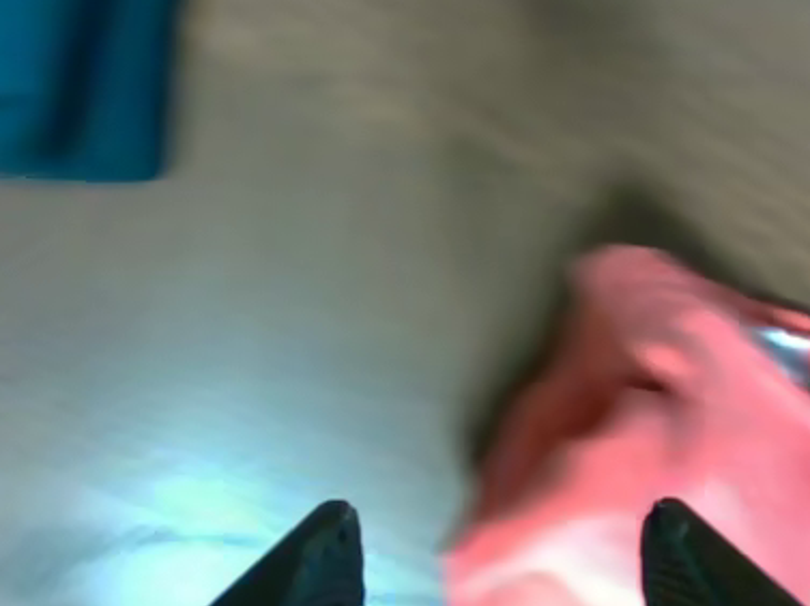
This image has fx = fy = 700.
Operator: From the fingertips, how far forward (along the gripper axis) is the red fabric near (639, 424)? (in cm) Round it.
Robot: About 14 cm.
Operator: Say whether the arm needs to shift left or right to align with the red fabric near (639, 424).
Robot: Right, as far as I can tell.
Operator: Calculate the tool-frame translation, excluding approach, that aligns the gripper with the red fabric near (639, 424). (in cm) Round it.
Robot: It's 5 cm right and 9 cm down in the gripper's frame.
